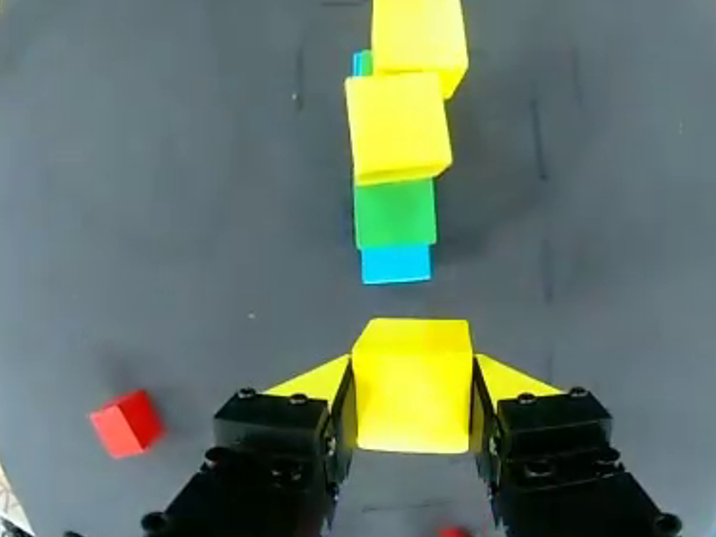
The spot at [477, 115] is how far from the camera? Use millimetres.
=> 198 mm
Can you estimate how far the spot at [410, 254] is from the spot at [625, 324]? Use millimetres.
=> 144 mm
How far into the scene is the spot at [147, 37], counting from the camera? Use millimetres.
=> 205 mm
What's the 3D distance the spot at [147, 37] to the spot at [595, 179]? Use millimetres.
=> 294 mm
